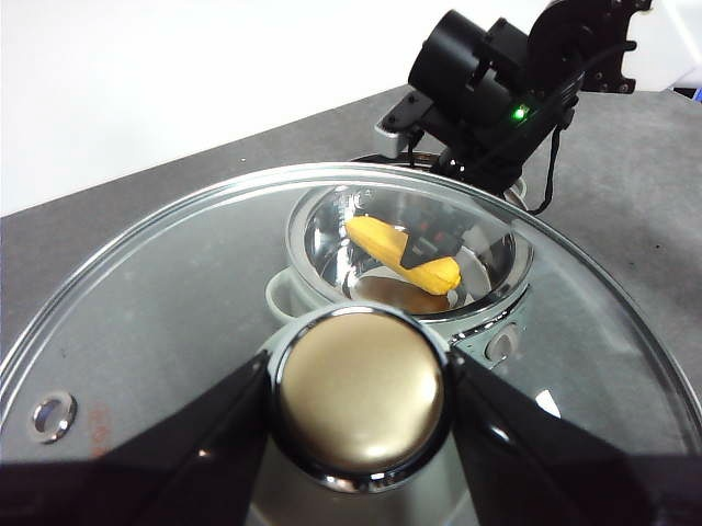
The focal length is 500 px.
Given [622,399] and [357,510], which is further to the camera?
[622,399]

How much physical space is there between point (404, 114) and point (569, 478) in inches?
14.75

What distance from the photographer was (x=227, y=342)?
193mm

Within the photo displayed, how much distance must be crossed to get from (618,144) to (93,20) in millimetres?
771

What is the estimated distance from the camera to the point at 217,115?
0.795 metres

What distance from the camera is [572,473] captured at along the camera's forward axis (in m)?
0.068

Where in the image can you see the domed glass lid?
[166,297]

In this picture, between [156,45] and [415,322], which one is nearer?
[415,322]

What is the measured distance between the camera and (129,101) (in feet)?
2.317

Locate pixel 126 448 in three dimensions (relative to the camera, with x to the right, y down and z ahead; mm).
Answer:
(-38, 30, 82)

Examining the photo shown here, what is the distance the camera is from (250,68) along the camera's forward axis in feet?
2.549

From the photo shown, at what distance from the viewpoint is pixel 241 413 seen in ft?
0.325

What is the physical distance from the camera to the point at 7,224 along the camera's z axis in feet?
2.312

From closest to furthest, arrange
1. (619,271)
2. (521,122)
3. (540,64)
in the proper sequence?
(540,64), (521,122), (619,271)

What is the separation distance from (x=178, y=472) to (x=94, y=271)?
0.465 feet

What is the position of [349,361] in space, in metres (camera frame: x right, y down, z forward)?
(-0.002, 0.021, 0.109)

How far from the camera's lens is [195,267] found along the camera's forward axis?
204mm

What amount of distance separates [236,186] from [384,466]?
0.512 feet
